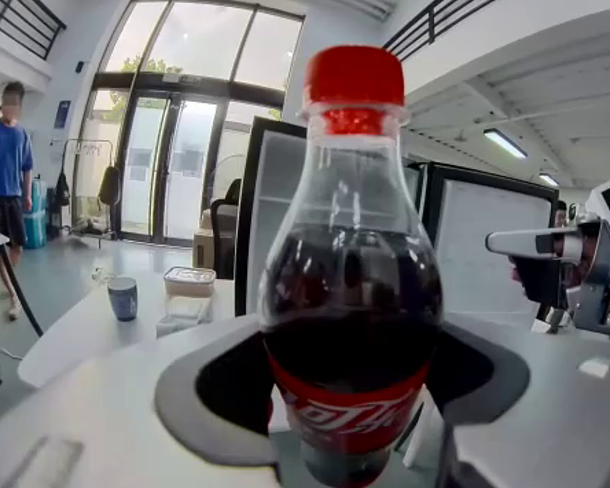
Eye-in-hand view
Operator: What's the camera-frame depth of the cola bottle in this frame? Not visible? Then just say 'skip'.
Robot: 0.07m
